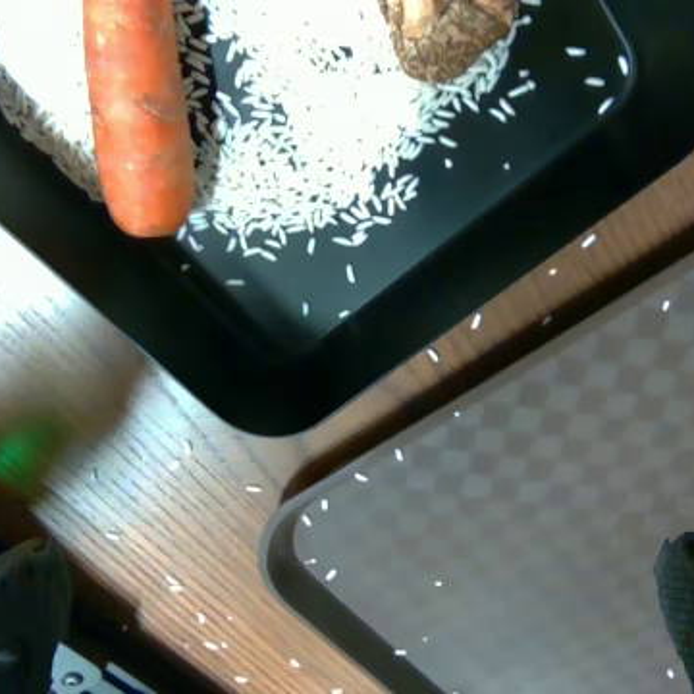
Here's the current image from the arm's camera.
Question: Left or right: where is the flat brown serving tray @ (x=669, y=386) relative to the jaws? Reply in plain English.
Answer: With respect to the fingers, the flat brown serving tray @ (x=669, y=386) is located on the right.

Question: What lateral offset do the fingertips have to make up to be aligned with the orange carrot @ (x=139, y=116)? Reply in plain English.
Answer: To be in line with the orange carrot @ (x=139, y=116), the fingertips should slide 6.4 centimetres to the left.

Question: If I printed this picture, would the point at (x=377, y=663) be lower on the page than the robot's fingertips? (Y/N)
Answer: Y.

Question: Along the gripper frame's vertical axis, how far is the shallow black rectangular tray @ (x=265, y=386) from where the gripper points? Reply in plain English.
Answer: The TCP, moving up or down in the gripper's own frame to center on the shallow black rectangular tray @ (x=265, y=386), needs to go 4.4 centimetres down.

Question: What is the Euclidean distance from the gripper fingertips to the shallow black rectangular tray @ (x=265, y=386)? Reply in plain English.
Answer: The separation between the fingertips and the shallow black rectangular tray @ (x=265, y=386) measures 14.5 centimetres.

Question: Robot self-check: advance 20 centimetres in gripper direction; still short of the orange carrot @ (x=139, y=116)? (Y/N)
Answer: N

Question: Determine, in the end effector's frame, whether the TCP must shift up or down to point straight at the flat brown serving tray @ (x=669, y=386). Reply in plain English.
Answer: In the gripper frame, pointing straight at the flat brown serving tray @ (x=669, y=386) requires the gripper to move down.

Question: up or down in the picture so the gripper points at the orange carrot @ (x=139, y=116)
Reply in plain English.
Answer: For the jaws to point directly at the orange carrot @ (x=139, y=116), the camera frame direction is up.

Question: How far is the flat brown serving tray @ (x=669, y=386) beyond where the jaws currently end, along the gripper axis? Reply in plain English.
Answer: The forward distance from the fingertips along the gripper's pointing direction to the flat brown serving tray @ (x=669, y=386) is 15.2 centimetres.

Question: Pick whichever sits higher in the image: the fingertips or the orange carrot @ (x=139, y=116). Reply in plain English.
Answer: The orange carrot @ (x=139, y=116) is higher in the image.

